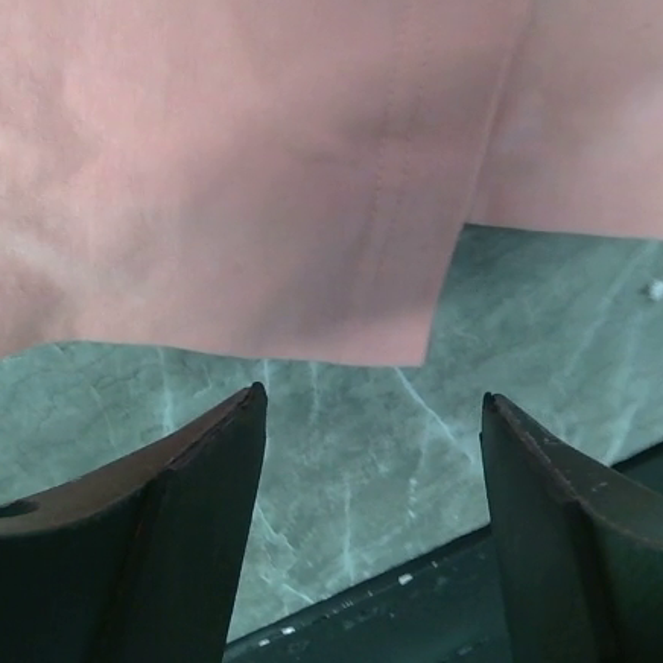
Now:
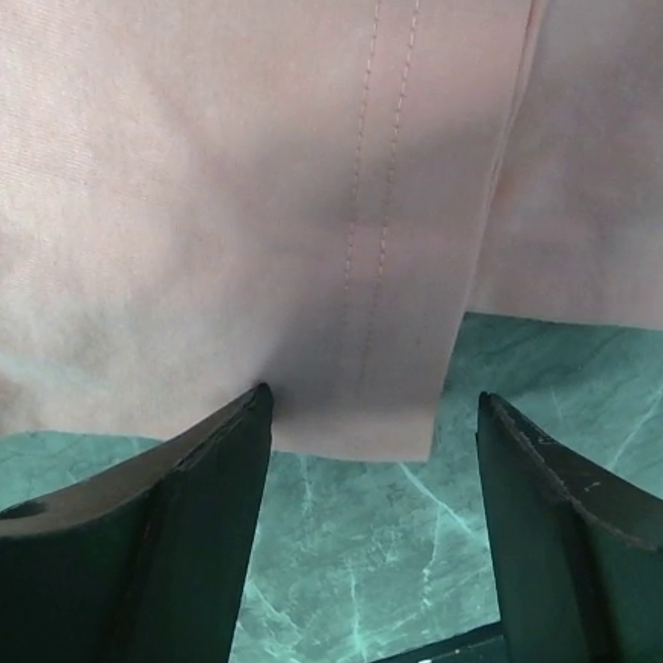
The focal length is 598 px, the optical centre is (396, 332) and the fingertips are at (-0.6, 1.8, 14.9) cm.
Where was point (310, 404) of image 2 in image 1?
[327, 312]
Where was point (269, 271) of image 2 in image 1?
[311, 179]
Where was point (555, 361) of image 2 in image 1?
[529, 271]
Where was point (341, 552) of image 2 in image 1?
[340, 465]
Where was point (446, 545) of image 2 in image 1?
[432, 453]
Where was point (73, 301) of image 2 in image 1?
[133, 201]
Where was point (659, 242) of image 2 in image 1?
[612, 161]
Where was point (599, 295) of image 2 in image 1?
[566, 206]
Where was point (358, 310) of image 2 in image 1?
[378, 222]
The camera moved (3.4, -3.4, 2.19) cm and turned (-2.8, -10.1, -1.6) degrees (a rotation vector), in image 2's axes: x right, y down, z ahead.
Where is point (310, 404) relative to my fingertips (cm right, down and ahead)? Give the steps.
In image 1: (327, 312)
Lens distortion: small
Corrected for the turn = (327, 312) rotated by (2.8, 10.1, 1.6) degrees = (434, 282)
Disparity in x = 434 − 310 = 124 px
Pixels from centre = 434 − 396 = 38 px
Depth = (focal length × move right − pixels from centre × move ahead) ÷ disparity = (598 × 3.4 − 38 × 2.19) ÷ 124 = (2033.2 − 83.22) ÷ 124 = 1949.98 ÷ 124 = 15.7 cm
Right of the camera = (x − centre x) × depth ÷ focal length = (310 − 396) × 15.7 ÷ 598 = -2.3 cm
Down from the camera = (y − centre y) × depth ÷ focal length = (404 − 332) × 15.7 ÷ 598 = 1.9 cm
From the fingertips = (right, down, depth) − fingertips = (-2.3, 1.9, 15.7) − (-0.6, 1.8, 14.9) = (-1.7, 0.1, 0.8) cm
Between the fingers? yes
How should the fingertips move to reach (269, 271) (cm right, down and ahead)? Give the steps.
In image 1: (311, 179)
Lens distortion: small
Corrected for the turn = (311, 179) rotated by (2.8, 10.1, 1.6) degrees = (421, 148)
Disparity in x = 421 − 269 = 152 px
Pixels from centre = 421 − 396 = 25 px
Depth = (focal length × move right − pixels from centre × move ahead) ÷ disparity = (598 × 3.4 − 25 × 2.19) ÷ 152 = (2033.2 − 54.75) ÷ 152 = 1978.45 ÷ 152 = 13.0 cm
Right of the camera = (x − centre x) × depth ÷ focal length = (269 − 396) × 13.0 ÷ 598 = -2.8 cm
Down from the camera = (y − centre y) × depth ÷ focal length = (271 − 332) × 13.0 ÷ 598 = -1.3 cm
From the fingertips = (right, down, depth) − fingertips = (-2.8, -1.3, 13.0) − (-0.6, 1.8, 14.9) = (-2.2, -3.1, -1.9) cm
Between the fingers? no
